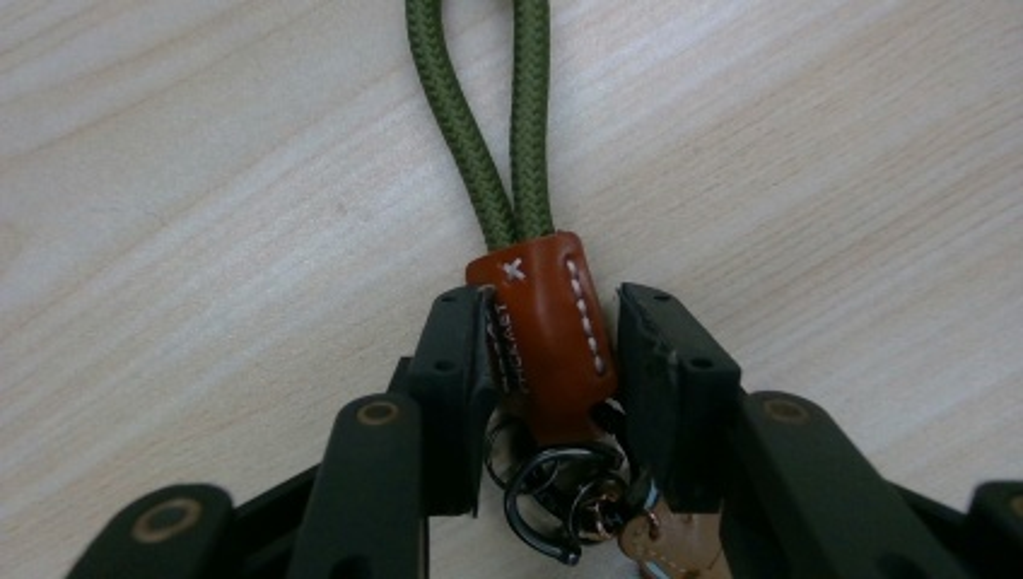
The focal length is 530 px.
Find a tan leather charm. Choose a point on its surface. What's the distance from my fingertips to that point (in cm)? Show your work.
Where the fingertips would meet: pixel (556, 324), depth ≈ 11.4 cm
Tan leather charm: pixel (548, 331), depth ≈ 8.6 cm
Ahead = object depth - fingertip depth = 8.6 - 11.4 = -2.8 cm
Right of the fingertips ≈ -0.3 cm
Down from the fingertips ≈ -0.1 cm
Distance = √(ahead² + right² + down²) = √((-2.8)² + (-0.3)² + (-0.1)²) = 2.8 cm
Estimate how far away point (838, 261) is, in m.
0.11
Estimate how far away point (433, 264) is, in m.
0.11
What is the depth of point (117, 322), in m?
0.11
